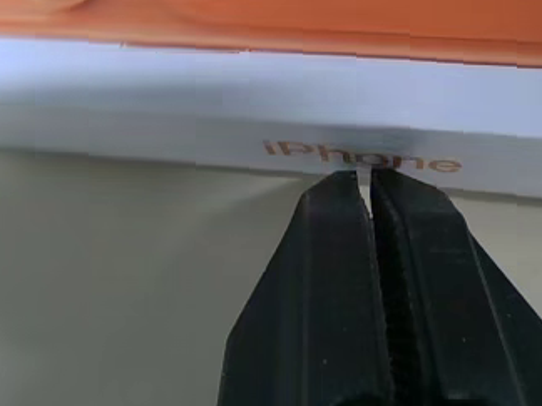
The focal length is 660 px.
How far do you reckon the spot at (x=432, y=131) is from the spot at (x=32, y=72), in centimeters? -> 5.5cm
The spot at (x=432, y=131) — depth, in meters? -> 0.080m
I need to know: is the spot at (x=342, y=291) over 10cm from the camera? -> no
